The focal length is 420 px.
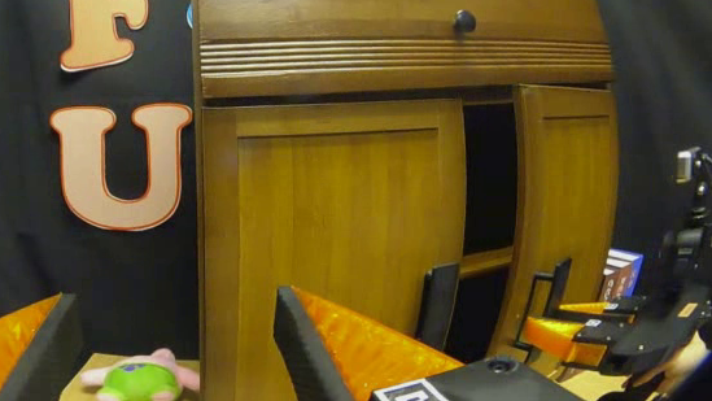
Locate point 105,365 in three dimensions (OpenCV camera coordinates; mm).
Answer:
(-546, 508, 835)

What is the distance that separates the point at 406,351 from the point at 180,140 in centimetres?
82.8

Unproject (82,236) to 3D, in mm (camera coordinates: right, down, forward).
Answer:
(-611, 124, 807)

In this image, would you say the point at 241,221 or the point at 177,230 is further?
the point at 177,230

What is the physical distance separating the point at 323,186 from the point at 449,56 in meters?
0.21

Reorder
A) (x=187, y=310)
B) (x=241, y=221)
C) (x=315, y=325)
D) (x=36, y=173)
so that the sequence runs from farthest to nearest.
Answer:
(x=187, y=310), (x=36, y=173), (x=241, y=221), (x=315, y=325)

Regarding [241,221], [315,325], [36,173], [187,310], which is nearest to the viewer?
[315,325]

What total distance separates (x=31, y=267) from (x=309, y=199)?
0.84 metres

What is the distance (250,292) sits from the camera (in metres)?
0.39

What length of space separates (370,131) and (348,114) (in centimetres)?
2.9

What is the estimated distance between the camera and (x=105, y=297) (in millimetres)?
857

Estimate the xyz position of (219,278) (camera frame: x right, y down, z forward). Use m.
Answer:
(-0.123, 0.087, 0.378)

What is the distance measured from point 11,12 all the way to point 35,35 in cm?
13.3

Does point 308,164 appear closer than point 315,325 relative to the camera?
No

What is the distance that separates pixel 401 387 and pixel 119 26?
984 mm

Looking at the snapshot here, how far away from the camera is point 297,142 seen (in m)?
0.38

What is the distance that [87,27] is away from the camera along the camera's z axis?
723mm

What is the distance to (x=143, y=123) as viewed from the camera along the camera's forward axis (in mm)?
783

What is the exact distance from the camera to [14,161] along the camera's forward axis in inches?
28.39

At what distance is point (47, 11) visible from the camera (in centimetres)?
68.5

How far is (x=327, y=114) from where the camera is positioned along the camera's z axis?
0.39 m

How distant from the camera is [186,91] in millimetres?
802
